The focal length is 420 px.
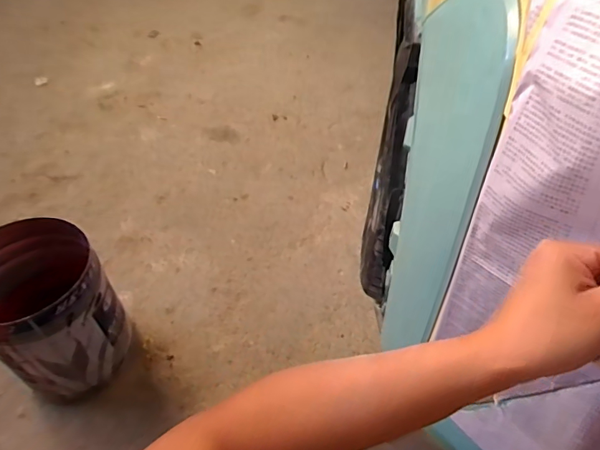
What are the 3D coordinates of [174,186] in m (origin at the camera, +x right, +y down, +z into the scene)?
(-0.453, -0.141, 1.513)

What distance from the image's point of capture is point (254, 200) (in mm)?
1483

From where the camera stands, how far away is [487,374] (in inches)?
10.65

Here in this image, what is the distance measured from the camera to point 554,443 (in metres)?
0.43

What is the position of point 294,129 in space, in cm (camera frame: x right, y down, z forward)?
(-2.5, -41.8, 184.1)

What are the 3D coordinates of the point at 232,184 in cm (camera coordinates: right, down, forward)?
(-25.0, -15.2, 156.0)

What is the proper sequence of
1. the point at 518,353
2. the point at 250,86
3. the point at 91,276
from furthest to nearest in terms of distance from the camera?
the point at 250,86, the point at 91,276, the point at 518,353

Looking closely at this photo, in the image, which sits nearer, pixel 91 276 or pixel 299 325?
pixel 91 276

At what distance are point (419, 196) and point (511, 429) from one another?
11.76 inches

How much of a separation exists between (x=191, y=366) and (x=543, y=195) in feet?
3.08

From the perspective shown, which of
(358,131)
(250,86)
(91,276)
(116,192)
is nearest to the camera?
(91,276)

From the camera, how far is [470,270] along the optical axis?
0.42m

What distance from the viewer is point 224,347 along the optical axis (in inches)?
42.53

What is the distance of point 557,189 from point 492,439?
35.8cm

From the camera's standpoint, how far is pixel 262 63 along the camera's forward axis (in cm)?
216.4

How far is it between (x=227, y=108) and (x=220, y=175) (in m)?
0.42

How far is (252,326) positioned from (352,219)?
51.1cm

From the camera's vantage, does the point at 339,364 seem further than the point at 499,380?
Yes

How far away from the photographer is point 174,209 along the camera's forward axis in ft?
4.74

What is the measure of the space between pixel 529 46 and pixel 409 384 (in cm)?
27.0

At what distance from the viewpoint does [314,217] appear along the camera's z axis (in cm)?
142.5

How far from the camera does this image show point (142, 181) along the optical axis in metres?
1.48

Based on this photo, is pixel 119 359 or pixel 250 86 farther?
pixel 250 86
